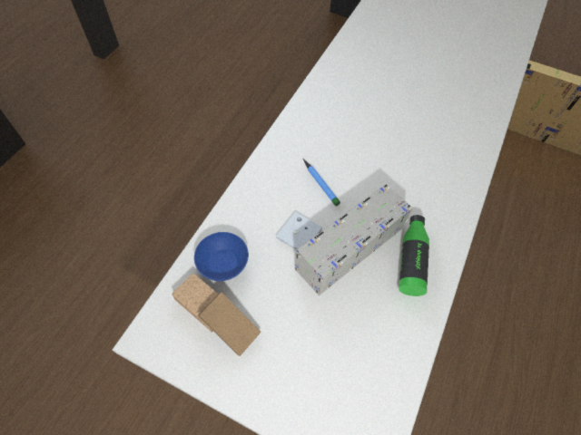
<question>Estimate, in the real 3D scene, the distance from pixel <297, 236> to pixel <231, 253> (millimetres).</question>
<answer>136</answer>
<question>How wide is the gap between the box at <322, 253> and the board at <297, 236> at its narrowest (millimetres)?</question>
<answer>13</answer>
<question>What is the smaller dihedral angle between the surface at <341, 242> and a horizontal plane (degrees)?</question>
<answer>0</answer>
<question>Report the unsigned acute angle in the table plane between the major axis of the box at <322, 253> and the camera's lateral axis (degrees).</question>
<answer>40</answer>
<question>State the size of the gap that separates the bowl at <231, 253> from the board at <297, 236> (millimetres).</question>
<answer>71</answer>
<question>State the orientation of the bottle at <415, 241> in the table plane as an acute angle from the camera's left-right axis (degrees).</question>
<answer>78</answer>
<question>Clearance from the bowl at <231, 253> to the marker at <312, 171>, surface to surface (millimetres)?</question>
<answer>215</answer>
